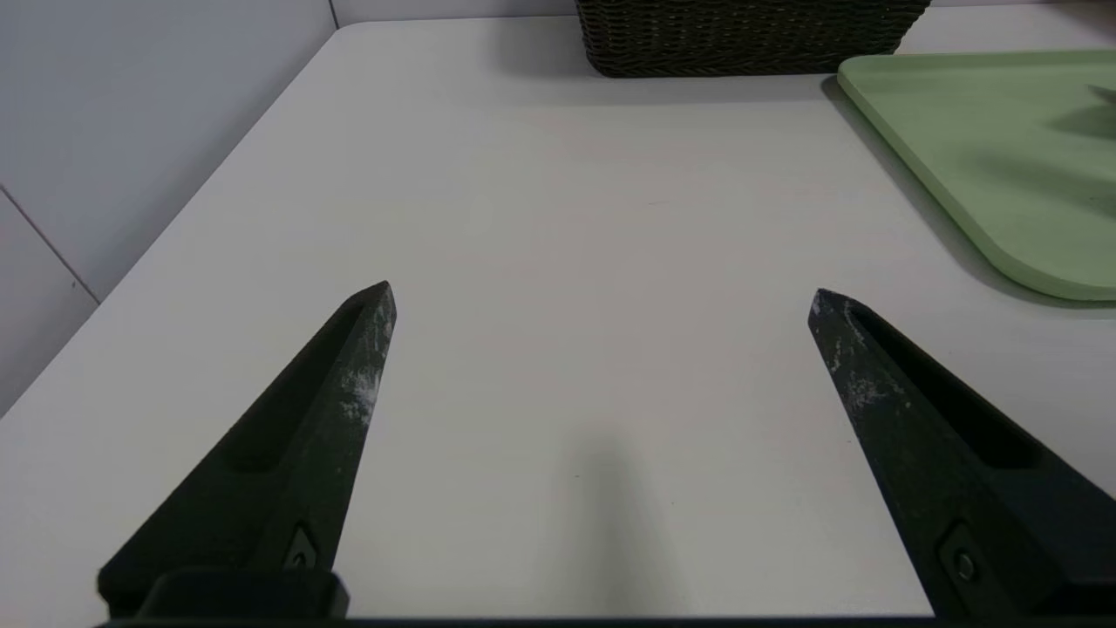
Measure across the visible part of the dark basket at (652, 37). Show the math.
True span ≈ 24.0 cm
Opposite edges: (583, 38), (901, 38)
Span in pixels = 901 − 583 = 318 px
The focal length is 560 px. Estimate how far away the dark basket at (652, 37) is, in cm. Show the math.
Distance from the camera = focal length × true span / span in pixels = 560 × 24.0 / 318 = 42.3 cm
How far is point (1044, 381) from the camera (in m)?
0.216
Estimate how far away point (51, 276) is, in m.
0.259
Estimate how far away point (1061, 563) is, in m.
0.063
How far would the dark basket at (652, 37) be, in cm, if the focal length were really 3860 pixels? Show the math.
Distance from the camera = focal length × true span / span in pixels = 3860 × 24.0 / 318 = 291.3 cm
